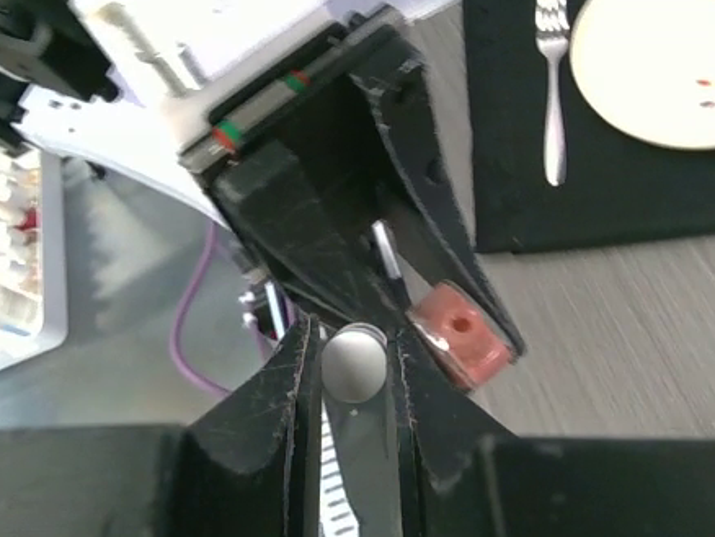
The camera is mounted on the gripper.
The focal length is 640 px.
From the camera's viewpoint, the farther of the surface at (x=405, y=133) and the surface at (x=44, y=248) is the surface at (x=44, y=248).
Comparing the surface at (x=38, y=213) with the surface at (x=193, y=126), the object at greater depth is the surface at (x=38, y=213).
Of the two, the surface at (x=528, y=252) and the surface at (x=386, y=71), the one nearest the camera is the surface at (x=386, y=71).
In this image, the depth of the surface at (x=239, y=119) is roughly 7.0 inches.
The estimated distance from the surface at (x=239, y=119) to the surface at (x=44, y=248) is 23.6 inches.
